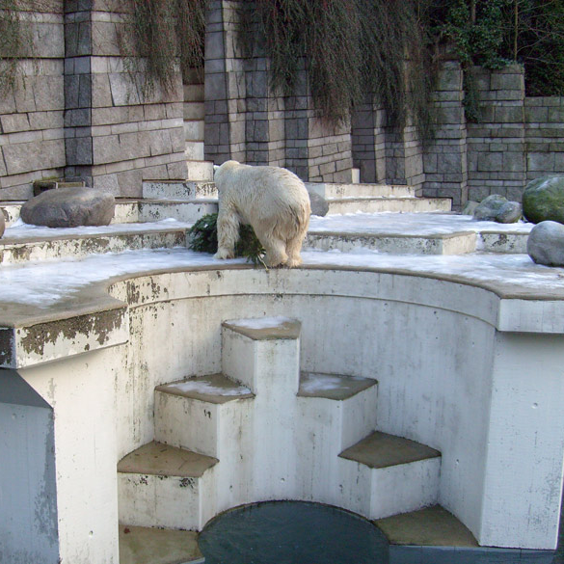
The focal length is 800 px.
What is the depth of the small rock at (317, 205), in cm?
834.4
